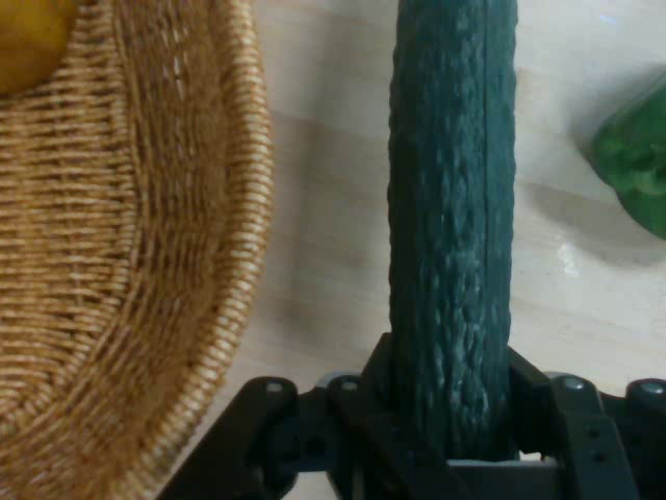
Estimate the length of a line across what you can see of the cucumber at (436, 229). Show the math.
True size: about 2.9 cm
Edge pixels: (390, 229), (512, 230)
Apparent size = sqrt((512 - 390)^2 + (230 - 229)^2) = 122 px
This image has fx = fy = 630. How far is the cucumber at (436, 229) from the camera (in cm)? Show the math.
Depth = focal length * true size / apparent size = 630 * 2.9 / 122 = 15.0 cm
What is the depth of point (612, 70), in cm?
26.7
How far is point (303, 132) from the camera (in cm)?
24.7
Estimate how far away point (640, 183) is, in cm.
23.0
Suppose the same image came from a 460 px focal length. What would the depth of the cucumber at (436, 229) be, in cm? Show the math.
Depth = focal length * true size / apparent size = 460 * 2.9 / 122 = 10.9 cm
